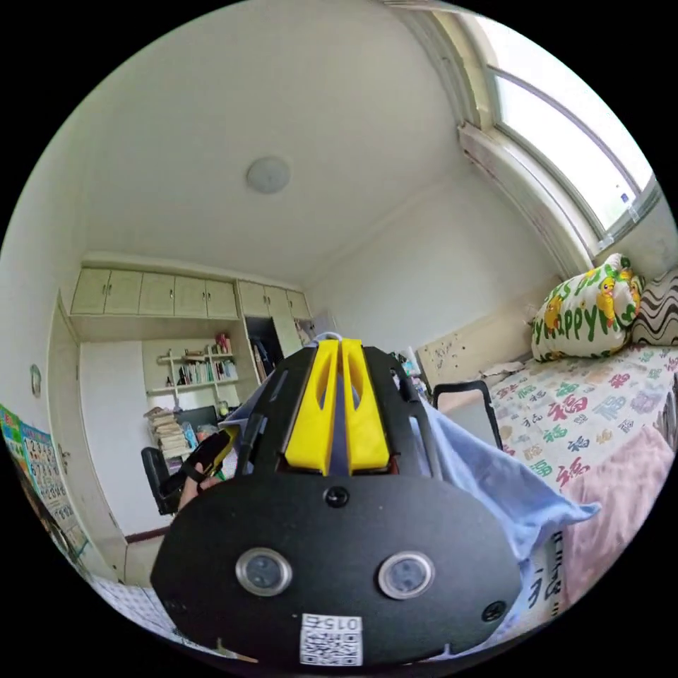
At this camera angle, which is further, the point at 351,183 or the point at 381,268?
the point at 381,268

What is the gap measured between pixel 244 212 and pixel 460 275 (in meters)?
2.77

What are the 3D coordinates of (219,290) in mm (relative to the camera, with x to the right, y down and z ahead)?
(-1739, -765, 2529)

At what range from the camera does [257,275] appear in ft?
9.84

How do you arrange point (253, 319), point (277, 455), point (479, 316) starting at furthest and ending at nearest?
1. point (253, 319)
2. point (479, 316)
3. point (277, 455)

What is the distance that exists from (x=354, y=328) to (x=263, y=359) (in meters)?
1.51

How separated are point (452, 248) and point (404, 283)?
2.801 ft

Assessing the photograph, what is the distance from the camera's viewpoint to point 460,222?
2147 mm

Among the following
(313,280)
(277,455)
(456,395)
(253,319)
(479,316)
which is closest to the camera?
(277,455)

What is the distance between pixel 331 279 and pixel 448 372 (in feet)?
8.08

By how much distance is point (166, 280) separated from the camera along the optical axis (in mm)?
1896

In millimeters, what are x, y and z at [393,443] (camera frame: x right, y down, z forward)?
(19, 35, 62)

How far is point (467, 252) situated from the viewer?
2.16 m

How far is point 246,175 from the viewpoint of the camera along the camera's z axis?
140.8cm

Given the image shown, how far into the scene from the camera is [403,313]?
2.76 m

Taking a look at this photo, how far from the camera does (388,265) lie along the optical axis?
9.342 ft

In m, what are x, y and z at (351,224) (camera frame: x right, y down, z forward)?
(0.179, -1.785, 2.675)

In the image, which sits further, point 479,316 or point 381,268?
point 381,268

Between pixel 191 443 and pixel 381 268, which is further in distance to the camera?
pixel 381 268

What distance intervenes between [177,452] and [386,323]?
10.358 ft

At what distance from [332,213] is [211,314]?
2.12 metres

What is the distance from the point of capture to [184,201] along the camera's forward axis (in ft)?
4.34

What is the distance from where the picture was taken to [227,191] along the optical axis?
1.47m
